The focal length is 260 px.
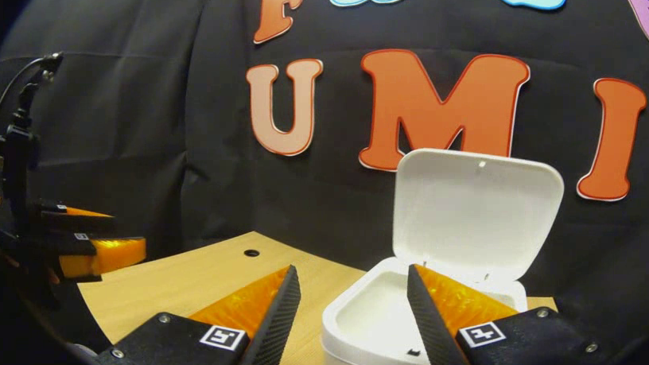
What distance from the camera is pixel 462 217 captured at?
27.6cm

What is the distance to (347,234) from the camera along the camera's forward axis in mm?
722

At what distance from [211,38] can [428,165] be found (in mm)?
922

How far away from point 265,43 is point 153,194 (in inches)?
28.72

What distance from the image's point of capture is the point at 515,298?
0.219 metres

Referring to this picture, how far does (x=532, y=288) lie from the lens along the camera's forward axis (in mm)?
462

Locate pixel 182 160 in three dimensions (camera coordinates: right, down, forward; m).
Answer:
(-0.541, -0.082, 0.854)

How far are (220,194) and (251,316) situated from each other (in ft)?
2.869

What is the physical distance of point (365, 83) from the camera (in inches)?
21.94

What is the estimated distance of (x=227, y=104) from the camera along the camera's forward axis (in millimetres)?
808

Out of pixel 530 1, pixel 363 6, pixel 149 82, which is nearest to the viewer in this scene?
pixel 530 1

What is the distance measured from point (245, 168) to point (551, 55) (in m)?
0.974

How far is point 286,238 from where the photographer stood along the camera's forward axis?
0.885 m

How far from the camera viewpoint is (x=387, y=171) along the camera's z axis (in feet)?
1.949

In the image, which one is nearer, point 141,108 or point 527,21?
point 527,21

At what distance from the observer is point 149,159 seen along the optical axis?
75.8cm

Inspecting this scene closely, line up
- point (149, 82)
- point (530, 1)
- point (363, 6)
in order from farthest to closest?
1. point (149, 82)
2. point (363, 6)
3. point (530, 1)

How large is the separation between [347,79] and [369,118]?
12.6 centimetres

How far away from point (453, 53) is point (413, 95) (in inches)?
5.62

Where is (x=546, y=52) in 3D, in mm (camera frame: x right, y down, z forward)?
(448, -290, 299)

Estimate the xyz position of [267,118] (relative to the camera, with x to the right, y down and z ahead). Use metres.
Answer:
(-0.183, -0.224, 0.765)

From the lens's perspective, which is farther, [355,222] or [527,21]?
[355,222]

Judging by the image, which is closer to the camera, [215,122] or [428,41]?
[428,41]
